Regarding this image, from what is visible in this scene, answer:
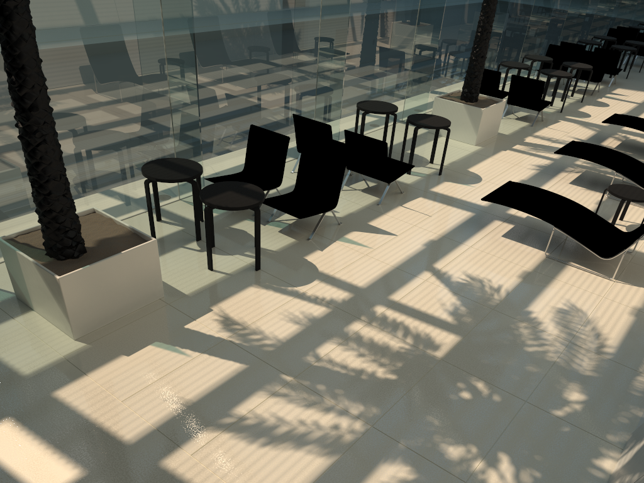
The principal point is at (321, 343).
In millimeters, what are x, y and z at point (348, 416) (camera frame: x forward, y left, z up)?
(4395, -209, -581)

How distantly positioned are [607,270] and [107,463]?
5961mm

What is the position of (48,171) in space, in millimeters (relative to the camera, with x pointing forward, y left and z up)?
(4349, 2167, 1365)

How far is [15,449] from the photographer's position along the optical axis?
3.90 m

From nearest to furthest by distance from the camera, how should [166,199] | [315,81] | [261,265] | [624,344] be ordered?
[624,344], [261,265], [166,199], [315,81]

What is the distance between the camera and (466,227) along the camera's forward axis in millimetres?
7331

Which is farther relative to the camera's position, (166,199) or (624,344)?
(166,199)

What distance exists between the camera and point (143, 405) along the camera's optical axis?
433 cm

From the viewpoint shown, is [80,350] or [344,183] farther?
[344,183]

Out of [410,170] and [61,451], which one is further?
[410,170]

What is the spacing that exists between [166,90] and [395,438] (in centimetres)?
501

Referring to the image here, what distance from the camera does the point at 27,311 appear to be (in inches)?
205

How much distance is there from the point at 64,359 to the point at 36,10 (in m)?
3.28

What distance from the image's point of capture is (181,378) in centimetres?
461

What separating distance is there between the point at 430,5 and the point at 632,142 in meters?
4.91

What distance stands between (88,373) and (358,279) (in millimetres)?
2948

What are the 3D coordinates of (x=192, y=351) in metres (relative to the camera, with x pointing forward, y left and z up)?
(4.90, 1.16, -0.07)

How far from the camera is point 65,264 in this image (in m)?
4.73

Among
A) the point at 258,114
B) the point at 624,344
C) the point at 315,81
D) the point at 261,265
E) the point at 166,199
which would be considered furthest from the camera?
the point at 315,81

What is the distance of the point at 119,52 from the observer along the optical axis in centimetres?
587

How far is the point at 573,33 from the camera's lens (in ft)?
51.8

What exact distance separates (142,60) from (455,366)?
4.80 m

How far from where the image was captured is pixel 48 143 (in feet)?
13.9
